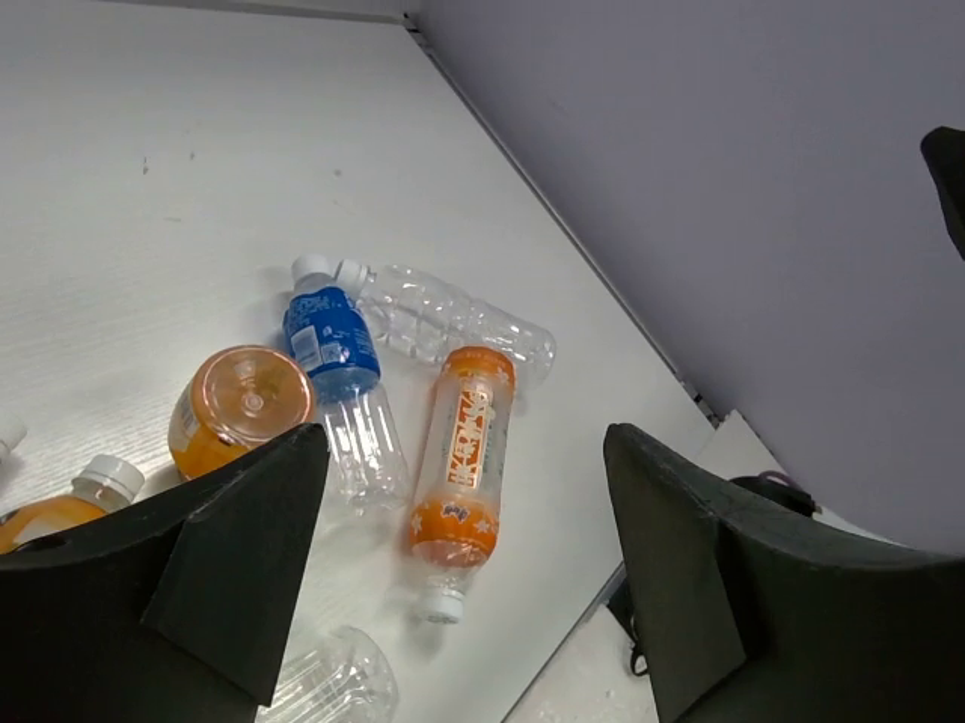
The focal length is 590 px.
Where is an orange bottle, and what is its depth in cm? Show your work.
Position in the image: (249, 392)
Edges: (169, 436), (299, 367)
Apparent span = sqrt((299 - 169)^2 + (436 - 367)^2) = 147 px
True span: about 7.8 cm
Depth = focal length * true span / apparent span = 590 * 7.8 / 147 = 31.3 cm
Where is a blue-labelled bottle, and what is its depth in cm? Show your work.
Position in the image: (326, 332)
Edges: (309, 255), (373, 509)
Apparent span = sqrt((373 - 309)^2 + (509 - 255)^2) = 262 px
True span: about 20.4 cm
Depth = focal length * true span / apparent span = 590 * 20.4 / 262 = 45.9 cm
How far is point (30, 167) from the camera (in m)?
0.422
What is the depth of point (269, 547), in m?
0.112
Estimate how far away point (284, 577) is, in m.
0.119
